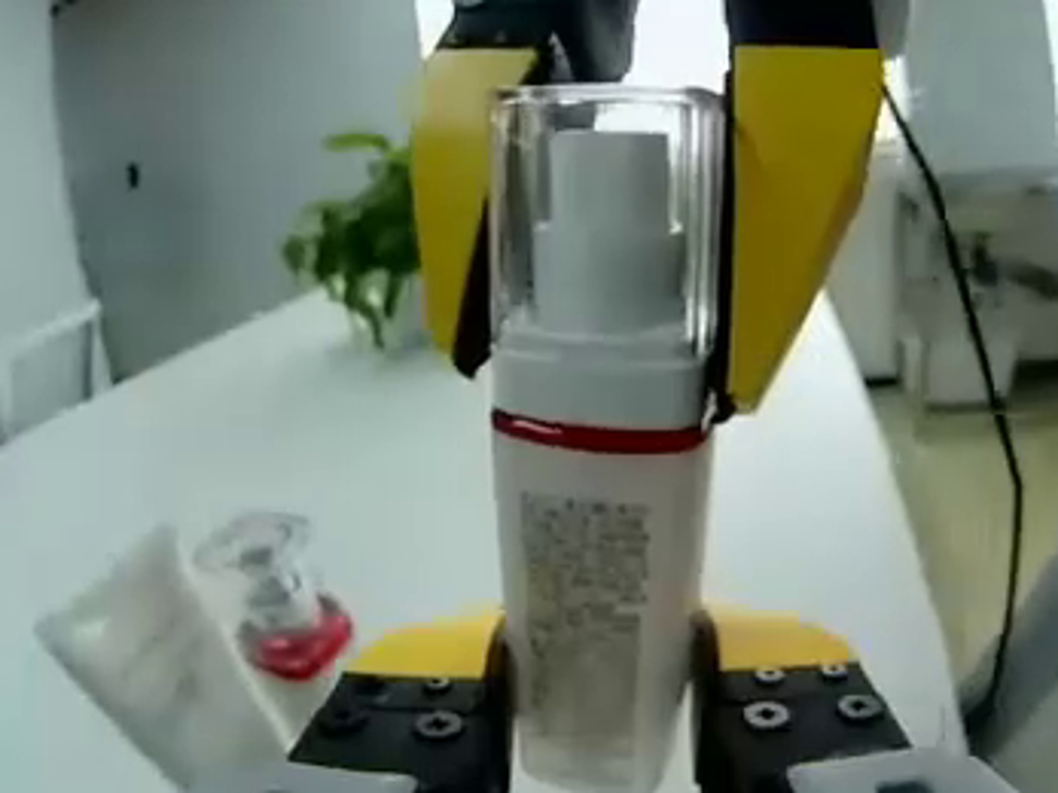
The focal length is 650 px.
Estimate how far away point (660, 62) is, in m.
2.222
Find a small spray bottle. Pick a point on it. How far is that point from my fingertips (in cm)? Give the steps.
Where the fingertips would meet: pixel (556, 562), depth ≈ 12.4 cm
Small spray bottle: pixel (605, 172), depth ≈ 7.3 cm
Forward = object depth - fingertip depth = 7.3 - 12.4 = -5.1 cm
Right of the fingertips ≈ 0.7 cm
Down from the fingertips ≈ -6.7 cm
Total distance = sqrt(forward^2 + right^2 + down^2) = sqrt((-5.1)^2 + 0.7^2 + (-6.7)^2) = 8.4 cm
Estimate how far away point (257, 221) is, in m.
2.734
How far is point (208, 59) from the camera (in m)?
2.590
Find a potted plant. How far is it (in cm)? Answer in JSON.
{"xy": [355, 248], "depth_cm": 91.7}
